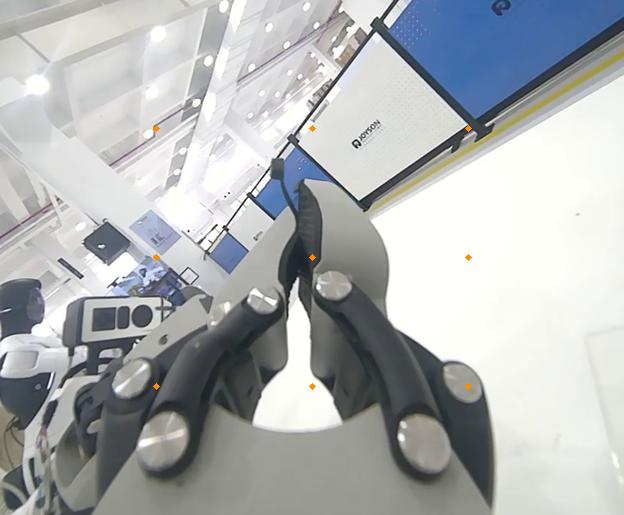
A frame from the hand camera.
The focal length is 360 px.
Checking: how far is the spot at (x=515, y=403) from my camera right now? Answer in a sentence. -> I'd say 0.7 ft.
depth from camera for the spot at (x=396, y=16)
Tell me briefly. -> Depth: 6.6 ft.
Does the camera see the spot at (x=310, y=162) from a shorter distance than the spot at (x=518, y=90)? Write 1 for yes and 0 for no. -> 0
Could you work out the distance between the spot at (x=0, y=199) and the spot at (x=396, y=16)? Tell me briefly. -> Somewhere around 27.1 ft.
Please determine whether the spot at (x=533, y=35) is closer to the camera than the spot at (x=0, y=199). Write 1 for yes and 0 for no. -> 1
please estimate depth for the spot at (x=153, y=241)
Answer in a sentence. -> It's about 15.4 ft away.
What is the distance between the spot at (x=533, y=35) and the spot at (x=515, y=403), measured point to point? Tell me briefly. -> About 7.6 ft apart.
